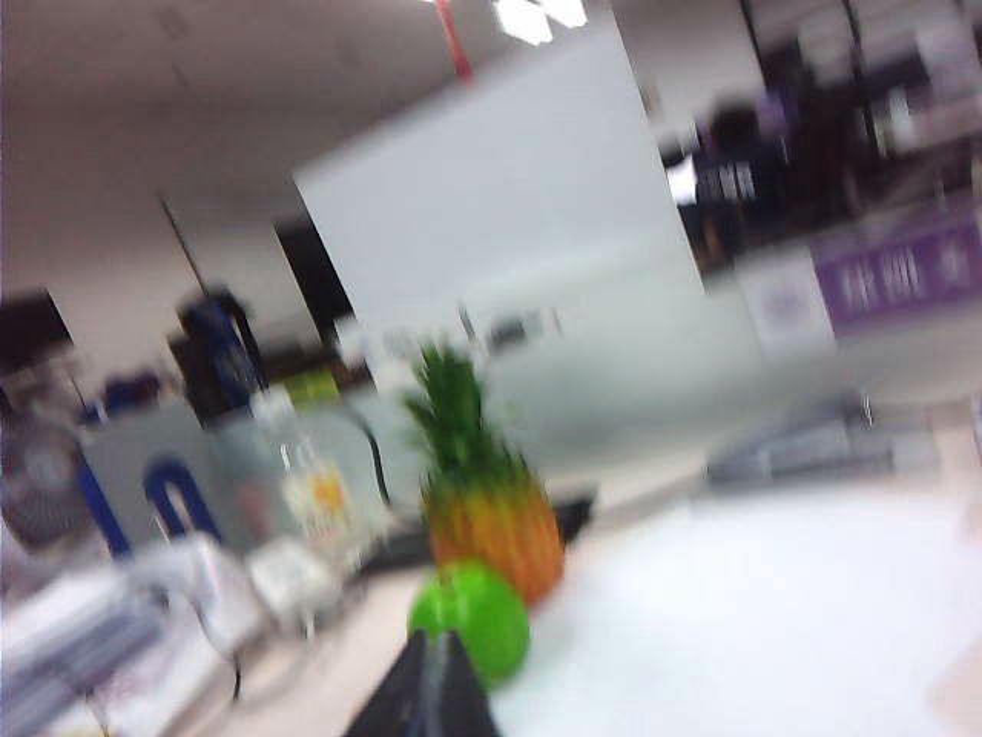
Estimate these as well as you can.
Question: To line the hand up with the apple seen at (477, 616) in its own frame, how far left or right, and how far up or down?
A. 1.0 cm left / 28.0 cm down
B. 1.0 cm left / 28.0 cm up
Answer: A

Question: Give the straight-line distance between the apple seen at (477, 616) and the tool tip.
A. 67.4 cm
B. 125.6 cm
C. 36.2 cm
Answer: C

